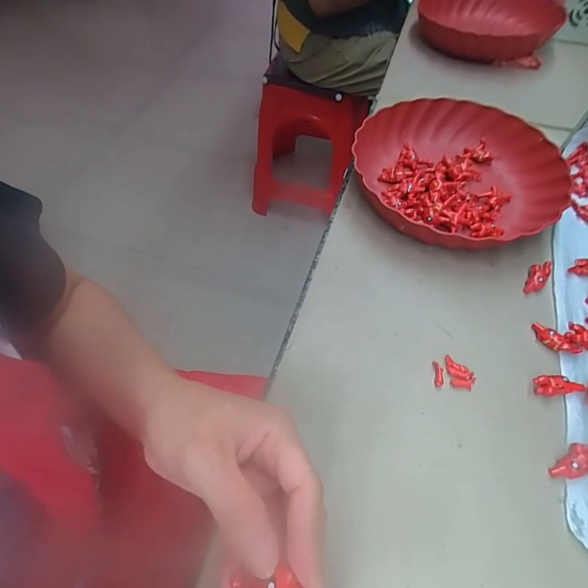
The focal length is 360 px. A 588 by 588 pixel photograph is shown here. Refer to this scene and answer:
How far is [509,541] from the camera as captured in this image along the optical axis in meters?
0.269

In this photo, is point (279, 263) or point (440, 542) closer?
point (440, 542)

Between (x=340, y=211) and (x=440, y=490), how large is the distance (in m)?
0.303

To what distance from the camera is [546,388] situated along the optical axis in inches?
12.57

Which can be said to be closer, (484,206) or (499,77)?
(484,206)

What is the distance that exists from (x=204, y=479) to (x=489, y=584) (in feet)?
0.768

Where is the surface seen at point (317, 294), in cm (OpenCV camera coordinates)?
(2.5, 0.0, 37.8)

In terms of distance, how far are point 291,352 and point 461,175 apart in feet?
0.986

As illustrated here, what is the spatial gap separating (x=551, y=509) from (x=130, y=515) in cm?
31.1

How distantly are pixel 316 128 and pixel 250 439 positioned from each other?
1445 mm

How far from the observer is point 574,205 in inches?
16.63

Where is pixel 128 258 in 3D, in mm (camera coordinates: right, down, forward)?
(-583, -126, 1269)

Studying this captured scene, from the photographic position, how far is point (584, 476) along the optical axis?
282mm

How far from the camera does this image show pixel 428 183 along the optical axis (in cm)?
43.2

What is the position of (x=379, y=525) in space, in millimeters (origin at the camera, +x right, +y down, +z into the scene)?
(64, 172, 268)

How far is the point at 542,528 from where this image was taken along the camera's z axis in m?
0.272

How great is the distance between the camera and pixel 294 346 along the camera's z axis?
34.3 cm

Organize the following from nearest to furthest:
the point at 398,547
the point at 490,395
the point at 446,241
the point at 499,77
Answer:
the point at 398,547 < the point at 490,395 < the point at 446,241 < the point at 499,77

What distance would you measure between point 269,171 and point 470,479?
1.163 metres

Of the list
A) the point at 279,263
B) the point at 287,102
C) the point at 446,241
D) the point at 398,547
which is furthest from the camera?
the point at 279,263

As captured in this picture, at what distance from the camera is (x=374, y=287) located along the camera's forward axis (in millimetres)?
384

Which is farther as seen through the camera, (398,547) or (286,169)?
(286,169)

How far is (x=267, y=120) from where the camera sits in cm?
114.1
